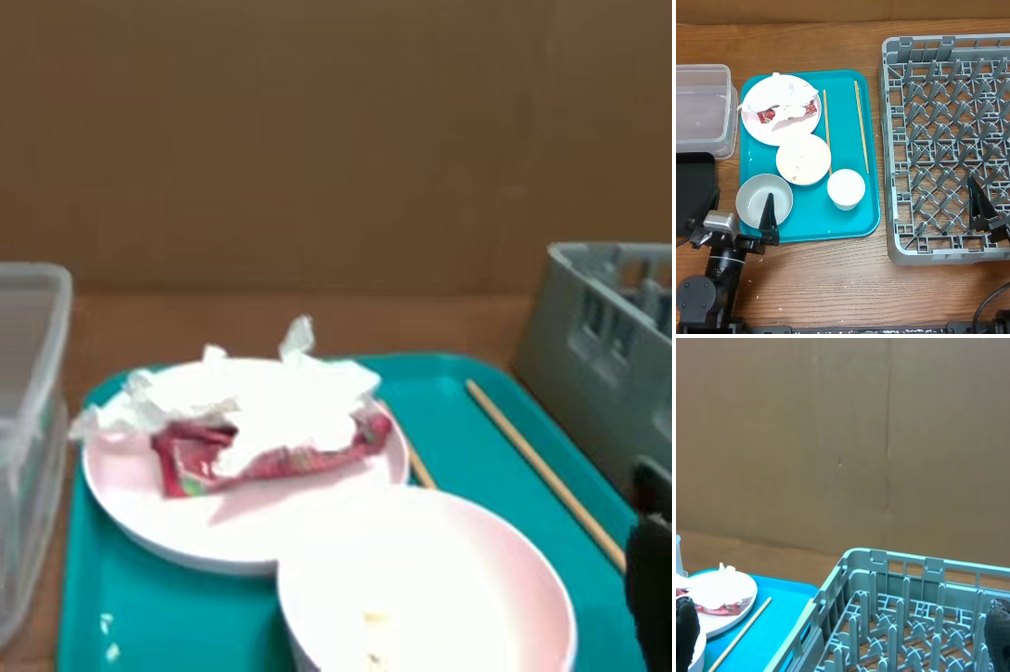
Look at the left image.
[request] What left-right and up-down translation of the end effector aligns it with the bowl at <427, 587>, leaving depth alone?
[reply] Right 0.058 metres, down 0.196 metres
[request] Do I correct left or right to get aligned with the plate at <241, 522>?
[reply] Left
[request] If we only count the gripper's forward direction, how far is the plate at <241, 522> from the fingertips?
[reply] 0.202 metres
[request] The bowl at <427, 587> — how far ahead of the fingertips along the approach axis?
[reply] 0.160 metres
